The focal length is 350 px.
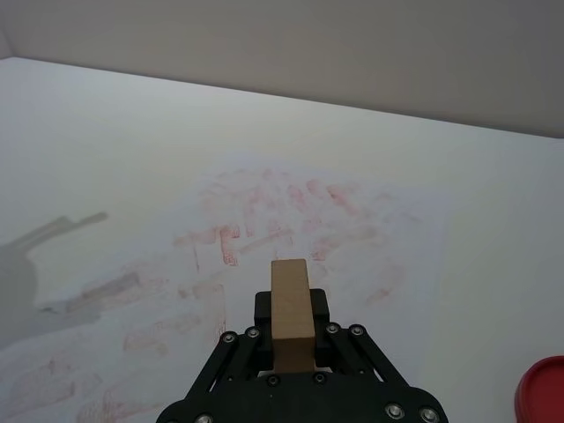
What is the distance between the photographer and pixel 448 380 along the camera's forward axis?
169 millimetres

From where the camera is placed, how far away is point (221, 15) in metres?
0.437

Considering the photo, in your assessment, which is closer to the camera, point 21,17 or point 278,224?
point 278,224

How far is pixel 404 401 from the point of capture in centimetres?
10.1

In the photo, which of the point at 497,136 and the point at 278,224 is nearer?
the point at 278,224

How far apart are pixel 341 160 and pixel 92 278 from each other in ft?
0.744

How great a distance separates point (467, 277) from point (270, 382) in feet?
0.535

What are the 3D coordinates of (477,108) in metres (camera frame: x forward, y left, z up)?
(0.365, -0.208, 0.109)

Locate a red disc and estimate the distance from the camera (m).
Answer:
(542, 391), 0.155 m

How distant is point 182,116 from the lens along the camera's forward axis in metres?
0.421

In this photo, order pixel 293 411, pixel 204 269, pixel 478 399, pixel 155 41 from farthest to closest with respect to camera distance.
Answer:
pixel 155 41 > pixel 204 269 > pixel 478 399 > pixel 293 411

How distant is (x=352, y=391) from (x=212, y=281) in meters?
0.134

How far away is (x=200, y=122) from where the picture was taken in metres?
0.406

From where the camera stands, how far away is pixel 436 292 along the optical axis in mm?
210

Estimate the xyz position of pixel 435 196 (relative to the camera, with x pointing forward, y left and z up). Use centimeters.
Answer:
(28.1, -12.6, 1.3)

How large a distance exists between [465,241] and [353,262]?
8.3 cm

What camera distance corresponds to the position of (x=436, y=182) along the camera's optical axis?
0.295 m

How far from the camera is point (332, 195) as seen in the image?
28.9cm
